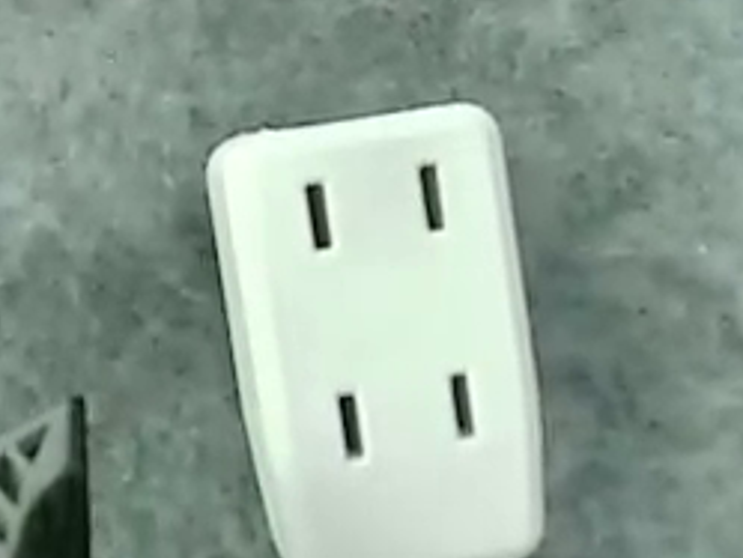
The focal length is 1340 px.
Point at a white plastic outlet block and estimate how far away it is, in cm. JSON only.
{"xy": [365, 353], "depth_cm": 14.0}
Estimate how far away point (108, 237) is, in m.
0.159
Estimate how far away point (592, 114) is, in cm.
16.8
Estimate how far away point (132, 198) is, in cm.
16.0
